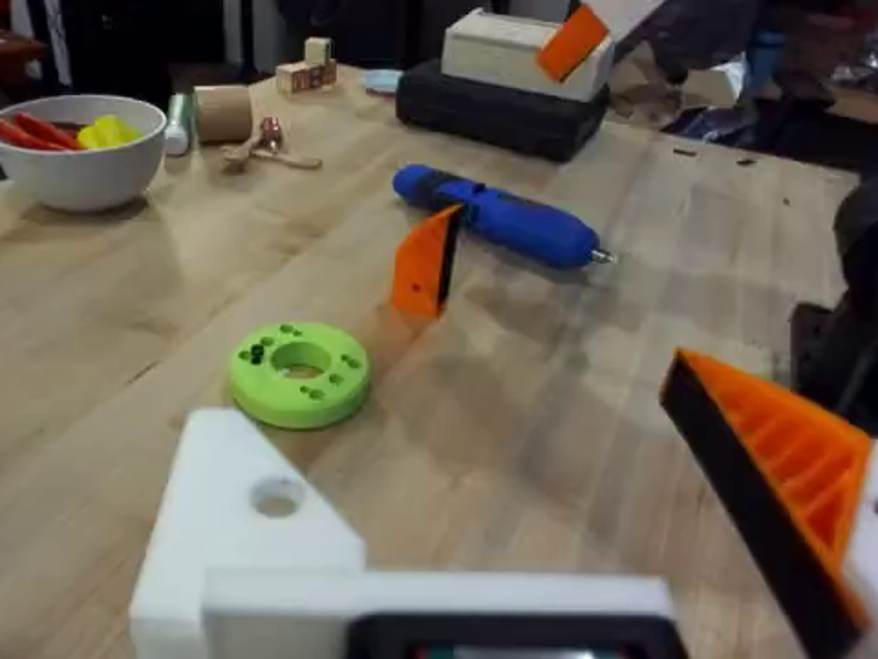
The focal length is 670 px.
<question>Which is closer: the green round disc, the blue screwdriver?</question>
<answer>The green round disc sits closer.</answer>
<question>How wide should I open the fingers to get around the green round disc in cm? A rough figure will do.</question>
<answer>About 8 centimetres across.</answer>
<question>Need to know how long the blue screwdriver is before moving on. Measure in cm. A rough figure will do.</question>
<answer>Looks like 22 centimetres.</answer>
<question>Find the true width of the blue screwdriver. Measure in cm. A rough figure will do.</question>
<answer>It measures about 4 centimetres.</answer>
